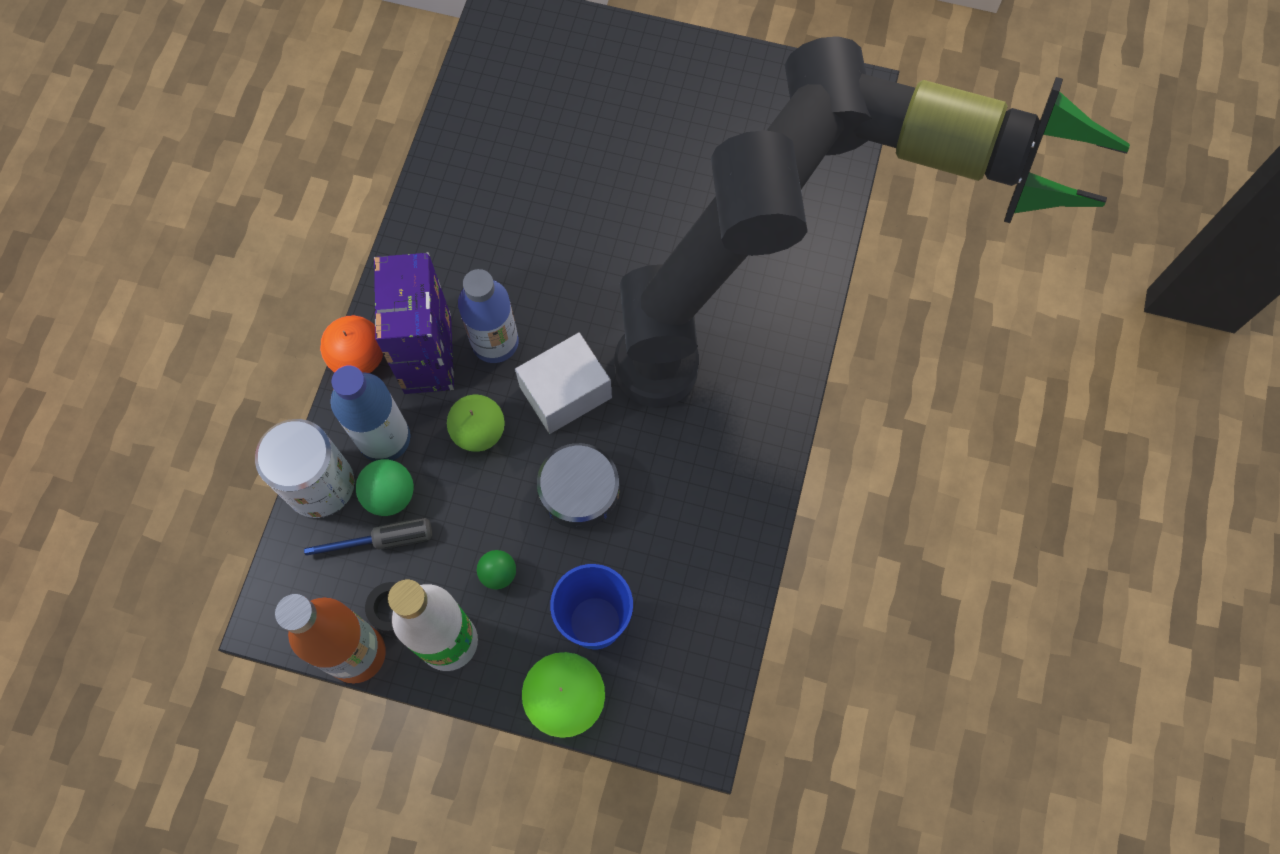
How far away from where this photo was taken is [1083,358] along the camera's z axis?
7.148 ft

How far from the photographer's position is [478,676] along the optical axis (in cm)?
119.8

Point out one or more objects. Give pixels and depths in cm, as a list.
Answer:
- bottle (369,414): 115.3 cm
- screwdriver (384,537): 122.1 cm

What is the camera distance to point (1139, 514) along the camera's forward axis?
6.833 ft

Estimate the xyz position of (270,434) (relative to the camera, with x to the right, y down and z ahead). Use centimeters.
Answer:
(-36.1, 0.7, 116.5)

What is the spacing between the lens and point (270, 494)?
2.09m

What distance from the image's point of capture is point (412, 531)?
122.2 centimetres

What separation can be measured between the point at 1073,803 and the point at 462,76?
1.46 meters

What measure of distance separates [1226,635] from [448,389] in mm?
1451

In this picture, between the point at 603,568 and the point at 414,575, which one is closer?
the point at 603,568

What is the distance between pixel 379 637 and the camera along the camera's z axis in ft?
3.90

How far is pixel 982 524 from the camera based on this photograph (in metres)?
2.08

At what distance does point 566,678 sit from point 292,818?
3.310ft

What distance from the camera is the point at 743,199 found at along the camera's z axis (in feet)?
3.06

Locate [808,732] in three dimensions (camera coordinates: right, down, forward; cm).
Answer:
(27.7, 50.2, 196.1)

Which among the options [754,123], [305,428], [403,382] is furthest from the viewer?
[754,123]

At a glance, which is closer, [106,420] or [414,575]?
[414,575]

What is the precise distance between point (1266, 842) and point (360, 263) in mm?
1839
